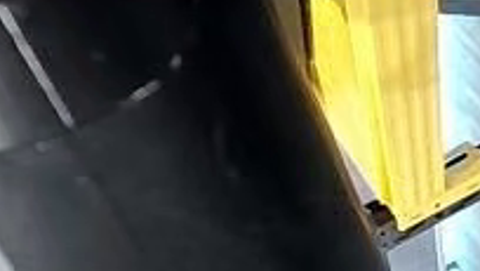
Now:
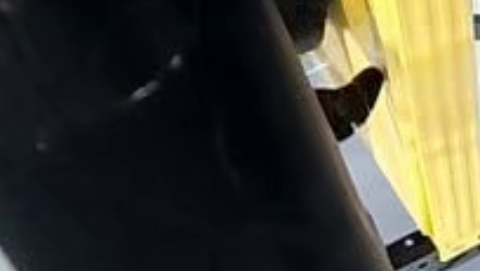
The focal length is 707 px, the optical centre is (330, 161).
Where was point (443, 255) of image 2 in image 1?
[401, 224]
